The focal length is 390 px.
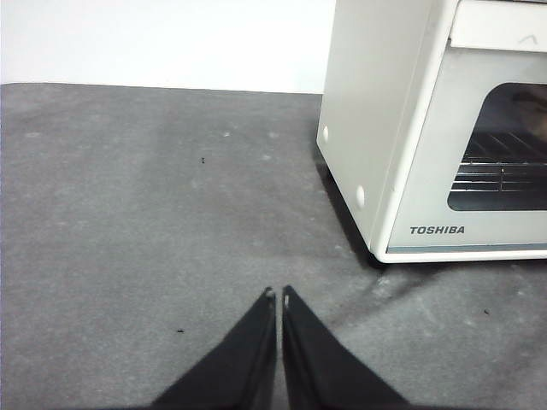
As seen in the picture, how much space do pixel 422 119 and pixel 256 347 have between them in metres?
0.19

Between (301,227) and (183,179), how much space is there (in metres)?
0.14

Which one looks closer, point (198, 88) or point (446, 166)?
point (446, 166)

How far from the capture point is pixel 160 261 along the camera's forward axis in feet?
1.00

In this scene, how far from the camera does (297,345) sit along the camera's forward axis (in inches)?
3.29

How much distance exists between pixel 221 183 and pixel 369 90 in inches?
7.61

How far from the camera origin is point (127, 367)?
22.7 centimetres

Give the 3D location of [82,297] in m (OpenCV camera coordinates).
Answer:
(-0.136, 0.064, 0.269)

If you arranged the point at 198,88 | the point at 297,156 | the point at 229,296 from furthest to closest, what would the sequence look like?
the point at 198,88, the point at 297,156, the point at 229,296

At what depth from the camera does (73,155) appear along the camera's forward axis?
44.8 centimetres

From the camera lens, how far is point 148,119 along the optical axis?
0.56m

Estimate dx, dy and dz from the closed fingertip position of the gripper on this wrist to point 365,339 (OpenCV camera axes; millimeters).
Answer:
(55, 59, 134)

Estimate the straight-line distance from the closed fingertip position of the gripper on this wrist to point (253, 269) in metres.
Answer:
0.19

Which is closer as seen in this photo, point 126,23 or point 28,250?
point 28,250

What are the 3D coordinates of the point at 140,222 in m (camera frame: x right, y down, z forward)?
(-0.125, 0.015, 0.348)

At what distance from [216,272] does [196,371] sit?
0.23 metres

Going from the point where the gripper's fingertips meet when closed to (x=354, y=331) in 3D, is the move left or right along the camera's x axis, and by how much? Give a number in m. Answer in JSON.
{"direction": "right", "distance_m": 0.049}

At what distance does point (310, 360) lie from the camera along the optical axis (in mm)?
77

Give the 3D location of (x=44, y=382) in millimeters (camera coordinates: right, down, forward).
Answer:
(-131, 98, 216)

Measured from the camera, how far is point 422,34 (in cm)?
21.2

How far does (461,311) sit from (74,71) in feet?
2.20

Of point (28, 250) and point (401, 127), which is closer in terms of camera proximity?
point (401, 127)

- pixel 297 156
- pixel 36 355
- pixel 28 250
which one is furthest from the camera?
pixel 297 156

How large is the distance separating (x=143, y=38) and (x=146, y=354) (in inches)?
22.01

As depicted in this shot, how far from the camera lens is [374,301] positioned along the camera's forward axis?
28.7 cm

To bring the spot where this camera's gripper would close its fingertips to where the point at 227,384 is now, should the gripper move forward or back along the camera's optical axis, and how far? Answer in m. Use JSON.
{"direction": "back", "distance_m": 0.052}

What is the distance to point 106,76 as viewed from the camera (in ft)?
2.17
